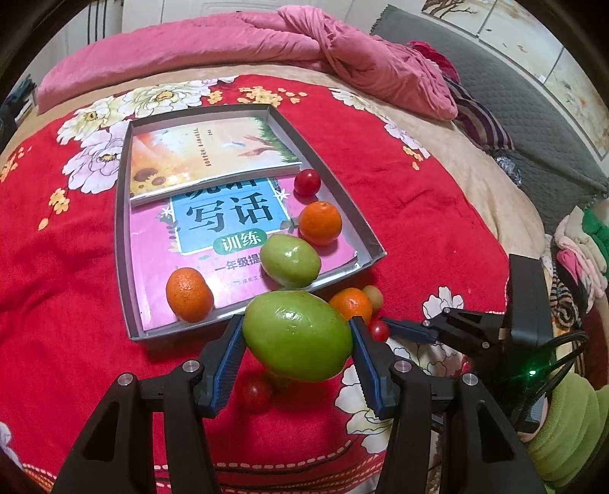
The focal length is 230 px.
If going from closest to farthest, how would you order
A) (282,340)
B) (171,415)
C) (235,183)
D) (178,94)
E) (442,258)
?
(171,415), (282,340), (235,183), (442,258), (178,94)

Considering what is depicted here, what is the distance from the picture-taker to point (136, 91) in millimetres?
282

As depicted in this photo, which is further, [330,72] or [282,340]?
[330,72]

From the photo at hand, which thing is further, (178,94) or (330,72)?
(330,72)

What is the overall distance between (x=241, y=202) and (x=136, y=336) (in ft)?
0.535

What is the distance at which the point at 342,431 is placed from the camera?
0.507 ft

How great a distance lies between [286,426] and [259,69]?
0.741 meters

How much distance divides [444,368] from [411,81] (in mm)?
754

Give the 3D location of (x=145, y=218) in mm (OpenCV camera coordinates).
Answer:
(-152, -41, 193)

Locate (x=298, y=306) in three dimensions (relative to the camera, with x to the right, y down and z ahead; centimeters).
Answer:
(0.0, 2.0, 10.1)

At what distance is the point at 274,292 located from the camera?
0.360 feet

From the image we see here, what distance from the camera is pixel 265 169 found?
0.250 meters

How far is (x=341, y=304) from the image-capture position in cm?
18.4

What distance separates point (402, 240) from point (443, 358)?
150 mm

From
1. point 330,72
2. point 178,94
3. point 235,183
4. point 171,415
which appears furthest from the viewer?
point 330,72

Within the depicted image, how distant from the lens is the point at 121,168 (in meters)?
0.183

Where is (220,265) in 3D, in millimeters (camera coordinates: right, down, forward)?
(-68, 4, 194)

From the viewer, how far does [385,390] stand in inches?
2.66

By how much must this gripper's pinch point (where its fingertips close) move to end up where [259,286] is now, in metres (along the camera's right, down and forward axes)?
(-0.034, -0.012, 0.064)

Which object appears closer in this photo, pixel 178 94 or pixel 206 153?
pixel 206 153

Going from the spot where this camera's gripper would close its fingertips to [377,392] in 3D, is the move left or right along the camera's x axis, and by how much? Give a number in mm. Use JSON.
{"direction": "right", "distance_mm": 27}

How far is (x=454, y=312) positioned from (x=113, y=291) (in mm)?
312

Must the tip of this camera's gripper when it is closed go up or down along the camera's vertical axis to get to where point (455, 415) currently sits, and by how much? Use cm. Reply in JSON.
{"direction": "down", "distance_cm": 1.8}

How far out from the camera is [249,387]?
5.64 inches

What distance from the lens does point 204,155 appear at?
24.5cm

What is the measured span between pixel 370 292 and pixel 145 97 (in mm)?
488

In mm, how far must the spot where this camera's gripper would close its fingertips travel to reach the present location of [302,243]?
73
